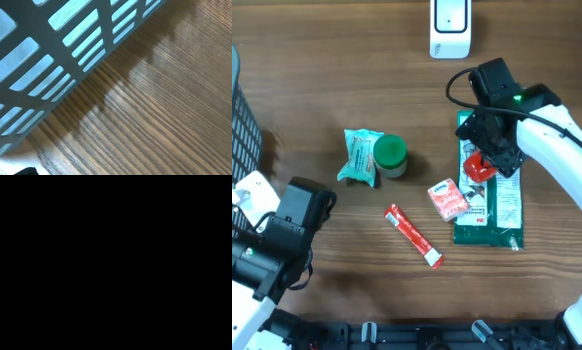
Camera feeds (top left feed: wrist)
Tell me the distance from the viewpoint to the wooden table located at (193, 77). Tell me briefly. It's 24.3 centimetres away.
Between pixel (122, 141) and pixel (81, 33), which is at greater depth? Tell me briefly. Farther: pixel (122, 141)
So how far away from us is pixel (99, 132) in this picture? Tell me briefly. I'd estimate 24.1 centimetres.
is pixel (209, 78) further away than 51 centimetres from cam
Answer yes or no. No
Is pixel (127, 143) less than 10 centimetres away from where the picture was taken? Answer yes or no. No
